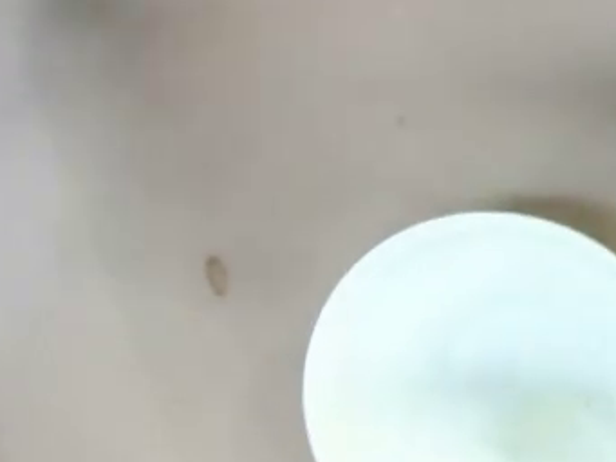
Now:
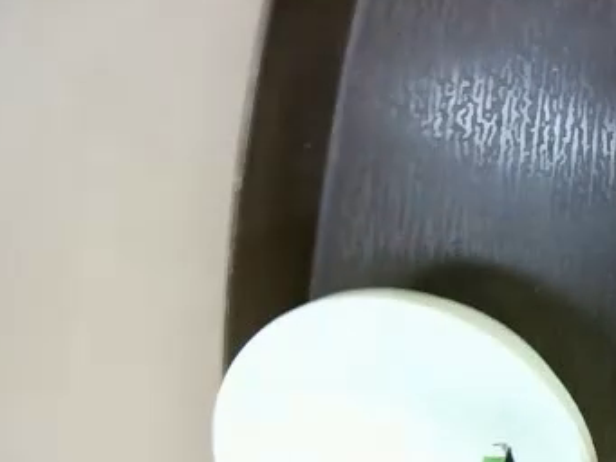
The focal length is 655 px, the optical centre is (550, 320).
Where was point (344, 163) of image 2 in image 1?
out of view
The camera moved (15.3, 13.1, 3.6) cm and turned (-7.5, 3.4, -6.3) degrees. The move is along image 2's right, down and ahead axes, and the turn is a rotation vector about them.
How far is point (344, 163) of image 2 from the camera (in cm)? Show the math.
Match in image 1: out of view, so can't triangulate
Depth by eye ≈ 20.2 cm
